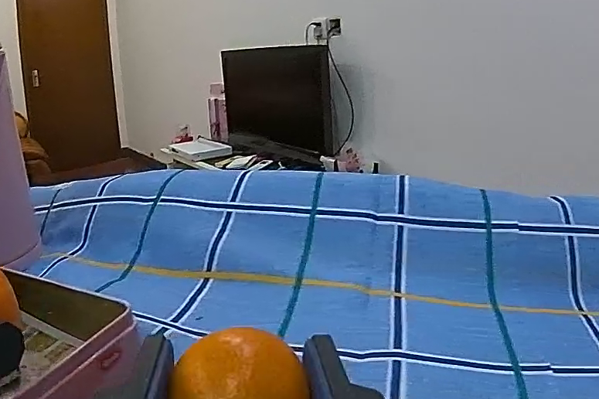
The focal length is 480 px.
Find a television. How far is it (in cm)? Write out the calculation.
Location: (277, 90)
Opposite edges: (274, 46), (281, 146)
Size in pixels = sqrt((281 - 274)^2 + (146 - 46)^2) = 100 px
True size: about 45.0 cm
Distance = focal length * true size / size in pixels = 480 * 45.0 / 100 = 216.0 cm
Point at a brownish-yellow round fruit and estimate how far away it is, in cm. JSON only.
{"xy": [239, 393], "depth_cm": 10.0}
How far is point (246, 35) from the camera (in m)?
2.384
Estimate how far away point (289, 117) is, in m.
2.019
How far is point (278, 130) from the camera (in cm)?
210.0
